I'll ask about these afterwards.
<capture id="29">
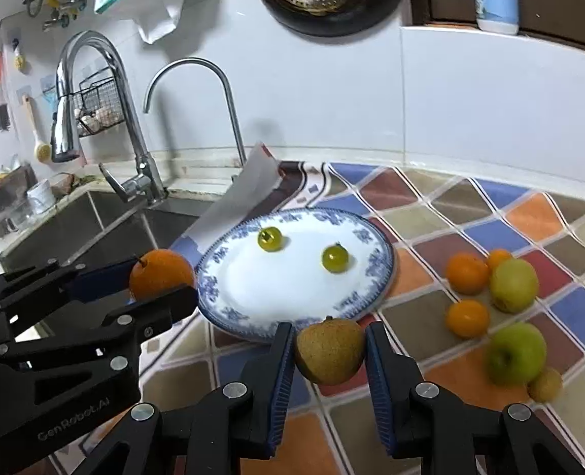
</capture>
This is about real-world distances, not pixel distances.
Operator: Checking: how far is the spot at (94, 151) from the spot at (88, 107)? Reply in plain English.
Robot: Somewhere around 18.1cm.
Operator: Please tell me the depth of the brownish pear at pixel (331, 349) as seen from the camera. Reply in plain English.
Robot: 10.3cm, roughly.
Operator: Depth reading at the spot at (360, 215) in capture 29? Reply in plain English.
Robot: 41.2cm.
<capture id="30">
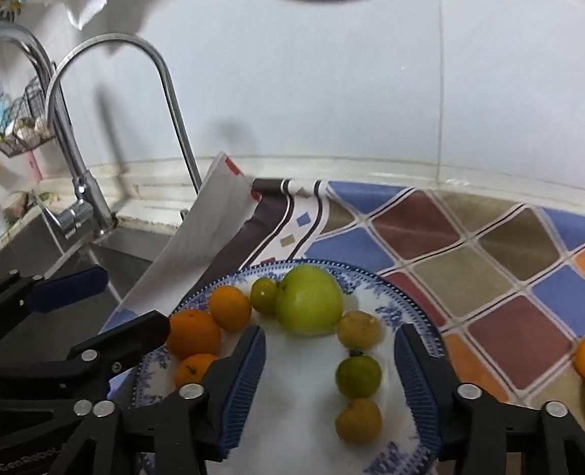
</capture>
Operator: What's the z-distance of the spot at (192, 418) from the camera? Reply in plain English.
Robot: 6.6cm or so.
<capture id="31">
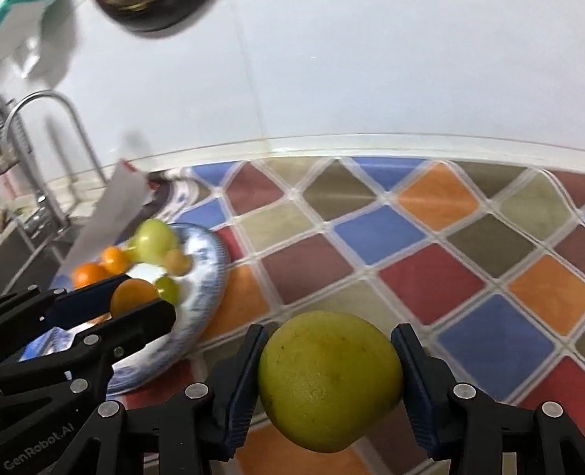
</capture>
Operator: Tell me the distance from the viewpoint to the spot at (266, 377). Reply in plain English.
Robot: 9.1cm from the camera.
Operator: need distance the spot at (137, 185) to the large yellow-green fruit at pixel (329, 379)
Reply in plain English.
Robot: 43.9cm
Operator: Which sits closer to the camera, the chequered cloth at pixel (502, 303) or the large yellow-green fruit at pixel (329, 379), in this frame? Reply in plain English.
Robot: The large yellow-green fruit.
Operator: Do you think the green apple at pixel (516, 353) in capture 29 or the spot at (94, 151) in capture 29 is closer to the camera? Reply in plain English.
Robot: The green apple at pixel (516, 353) in capture 29 sits closer.
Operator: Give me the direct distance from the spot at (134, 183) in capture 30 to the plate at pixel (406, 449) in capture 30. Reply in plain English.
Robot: Somewhere around 53.5cm.
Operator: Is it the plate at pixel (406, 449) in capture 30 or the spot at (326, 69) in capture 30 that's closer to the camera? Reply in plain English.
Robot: It looks like the plate at pixel (406, 449) in capture 30 is nearer.
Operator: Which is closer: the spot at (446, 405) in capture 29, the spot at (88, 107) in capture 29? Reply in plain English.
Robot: The closer one is the spot at (446, 405) in capture 29.
